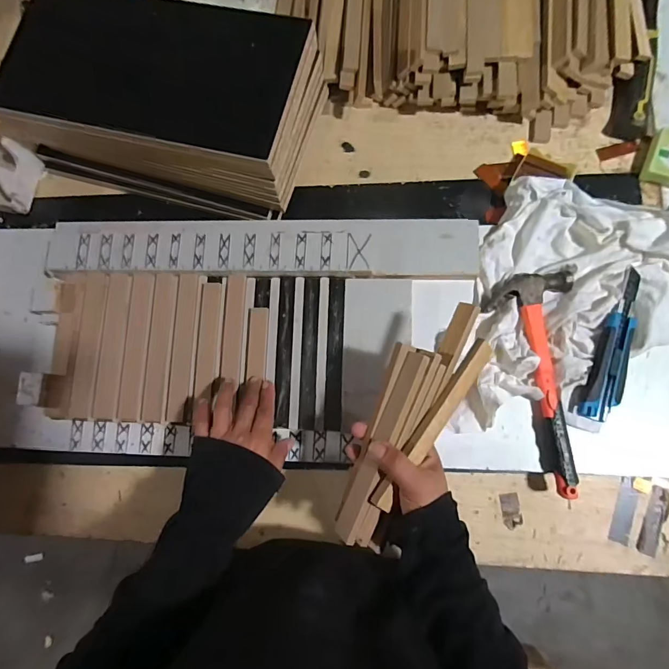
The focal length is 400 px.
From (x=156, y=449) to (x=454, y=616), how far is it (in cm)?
37.1

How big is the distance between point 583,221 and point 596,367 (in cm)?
17.5

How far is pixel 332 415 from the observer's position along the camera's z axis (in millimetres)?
467

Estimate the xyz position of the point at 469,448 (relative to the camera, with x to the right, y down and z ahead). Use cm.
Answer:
(15.5, 13.1, 45.7)

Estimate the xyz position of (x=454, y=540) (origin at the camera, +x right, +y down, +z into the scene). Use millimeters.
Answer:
(103, 177, 339)

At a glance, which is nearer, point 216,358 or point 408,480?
point 408,480

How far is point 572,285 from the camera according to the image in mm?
469

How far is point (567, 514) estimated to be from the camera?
46.1 centimetres

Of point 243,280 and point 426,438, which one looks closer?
point 426,438

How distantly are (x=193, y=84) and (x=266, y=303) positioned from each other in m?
0.298

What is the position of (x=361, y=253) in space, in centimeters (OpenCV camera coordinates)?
(3.2, -9.7, 48.2)

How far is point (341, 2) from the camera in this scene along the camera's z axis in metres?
0.572

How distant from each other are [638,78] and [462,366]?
0.469m

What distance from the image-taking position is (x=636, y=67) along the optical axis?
521 mm

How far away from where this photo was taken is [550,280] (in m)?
0.465

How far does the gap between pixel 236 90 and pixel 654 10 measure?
566 millimetres

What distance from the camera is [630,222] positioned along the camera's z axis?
0.464 m

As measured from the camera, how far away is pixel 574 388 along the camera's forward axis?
455 mm

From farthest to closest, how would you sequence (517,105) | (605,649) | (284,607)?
(605,649) > (517,105) > (284,607)

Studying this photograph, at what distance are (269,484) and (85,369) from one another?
0.280m

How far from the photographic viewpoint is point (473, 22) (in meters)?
0.511

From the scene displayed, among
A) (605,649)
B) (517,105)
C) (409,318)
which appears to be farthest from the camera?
(605,649)
